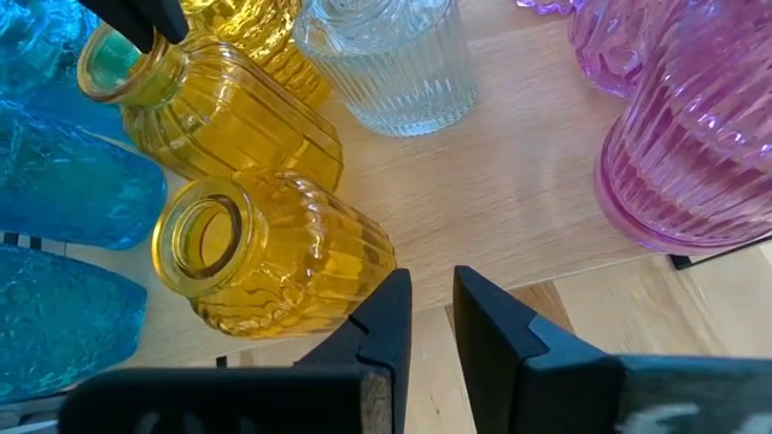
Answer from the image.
Quick check: is the end effector to the left of the yellow vase seen at (x=274, y=257)? No
Which direction, right or left, would a robot push the yellow vase seen at (x=274, y=257) to get it to the pink ribbed vase seen at (x=684, y=162)? right
Would carrying the pink ribbed vase seen at (x=684, y=162) to the amber vase seen at (x=253, y=23) move it farther from the camera or closer to the camera? farther
Is the end effector offset to the left relative to the amber vase seen at (x=253, y=23)? No
Tell me whether the amber vase seen at (x=253, y=23) needs to go down or up in the image to reach the yellow vase seen at (x=274, y=257). down
Which is it in the photo: is the pink ribbed vase seen at (x=684, y=162) up or down from the amber vase seen at (x=253, y=23)? down
